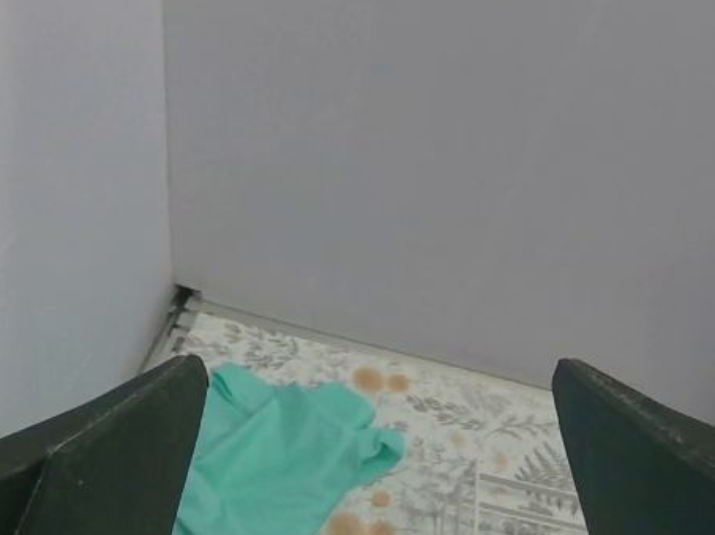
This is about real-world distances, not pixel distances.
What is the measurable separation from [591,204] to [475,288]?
17.4 cm

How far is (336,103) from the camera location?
2.084 feet

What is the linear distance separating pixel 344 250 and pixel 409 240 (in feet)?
0.268

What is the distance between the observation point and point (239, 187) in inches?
28.51

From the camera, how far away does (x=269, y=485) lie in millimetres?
651

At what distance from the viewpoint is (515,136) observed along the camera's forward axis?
627 millimetres

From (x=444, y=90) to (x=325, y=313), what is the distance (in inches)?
13.77

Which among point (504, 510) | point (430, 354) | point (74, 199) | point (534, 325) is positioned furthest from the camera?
point (430, 354)

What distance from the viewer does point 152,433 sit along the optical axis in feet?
0.381

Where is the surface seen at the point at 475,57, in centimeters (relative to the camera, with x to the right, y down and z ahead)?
(11.1, -19.6, 58.3)

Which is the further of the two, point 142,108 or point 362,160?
point 362,160

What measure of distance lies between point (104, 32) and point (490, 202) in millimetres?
406

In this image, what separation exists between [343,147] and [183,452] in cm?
55.9

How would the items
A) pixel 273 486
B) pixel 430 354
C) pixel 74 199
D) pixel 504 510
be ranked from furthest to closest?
pixel 430 354, pixel 504 510, pixel 273 486, pixel 74 199

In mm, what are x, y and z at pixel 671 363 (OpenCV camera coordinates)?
(416, 127, 794)

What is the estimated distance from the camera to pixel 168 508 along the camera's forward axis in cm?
12.5

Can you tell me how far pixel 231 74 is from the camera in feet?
2.082

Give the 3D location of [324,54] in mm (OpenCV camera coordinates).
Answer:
(-31, -204, 605)

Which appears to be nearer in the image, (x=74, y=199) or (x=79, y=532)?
(x=79, y=532)

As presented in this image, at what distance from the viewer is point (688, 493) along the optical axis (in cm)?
8.1

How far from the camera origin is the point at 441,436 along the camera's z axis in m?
0.759

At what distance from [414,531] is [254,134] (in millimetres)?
465
